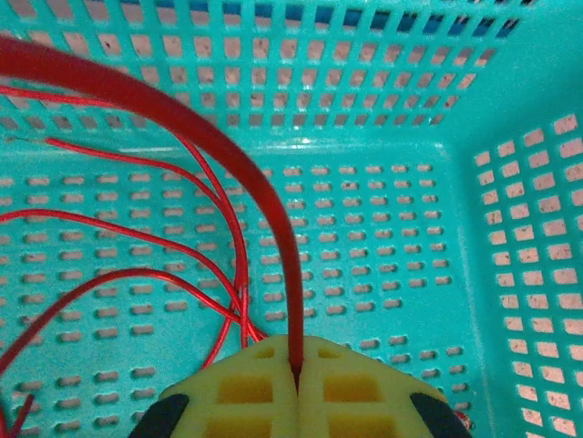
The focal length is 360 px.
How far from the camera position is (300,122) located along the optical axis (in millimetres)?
178

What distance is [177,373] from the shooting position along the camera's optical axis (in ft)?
0.521

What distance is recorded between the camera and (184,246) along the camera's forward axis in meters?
0.162

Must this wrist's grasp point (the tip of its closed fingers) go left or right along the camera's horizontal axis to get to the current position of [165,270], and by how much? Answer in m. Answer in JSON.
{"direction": "left", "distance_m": 0.061}

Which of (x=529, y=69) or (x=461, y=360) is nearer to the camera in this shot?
(x=529, y=69)

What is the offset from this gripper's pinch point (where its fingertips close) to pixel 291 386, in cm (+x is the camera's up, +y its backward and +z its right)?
(0.4, 2.7, -0.2)

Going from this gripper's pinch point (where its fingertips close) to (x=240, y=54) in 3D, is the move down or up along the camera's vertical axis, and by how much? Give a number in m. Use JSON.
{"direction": "up", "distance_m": 0.098}

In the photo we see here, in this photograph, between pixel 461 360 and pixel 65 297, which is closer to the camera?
pixel 65 297

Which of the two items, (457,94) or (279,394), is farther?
(457,94)

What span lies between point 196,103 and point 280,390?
0.129m

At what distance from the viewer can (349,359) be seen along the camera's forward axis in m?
0.076

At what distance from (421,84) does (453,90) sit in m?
0.017

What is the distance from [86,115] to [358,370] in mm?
152

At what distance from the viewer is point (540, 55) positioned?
0.143 m

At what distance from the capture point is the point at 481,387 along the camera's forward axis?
6.99 inches

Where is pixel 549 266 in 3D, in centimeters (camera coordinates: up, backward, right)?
(-2.0, -15.7, 11.4)

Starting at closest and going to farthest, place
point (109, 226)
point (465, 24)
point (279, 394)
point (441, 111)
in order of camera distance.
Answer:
point (279, 394), point (465, 24), point (109, 226), point (441, 111)

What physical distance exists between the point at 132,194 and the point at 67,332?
67 mm

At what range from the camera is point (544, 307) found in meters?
0.159

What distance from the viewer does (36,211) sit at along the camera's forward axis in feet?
0.497

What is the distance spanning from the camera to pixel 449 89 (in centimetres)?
16.5

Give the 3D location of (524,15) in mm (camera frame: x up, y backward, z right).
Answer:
(77, -131, 86)

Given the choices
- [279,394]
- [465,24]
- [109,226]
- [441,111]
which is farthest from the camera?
[441,111]

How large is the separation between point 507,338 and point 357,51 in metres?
0.152

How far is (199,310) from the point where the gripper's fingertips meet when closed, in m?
0.085

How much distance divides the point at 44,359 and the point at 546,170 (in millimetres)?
235

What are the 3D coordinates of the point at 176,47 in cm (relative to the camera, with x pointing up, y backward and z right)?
(6.5, -13.3, -4.4)
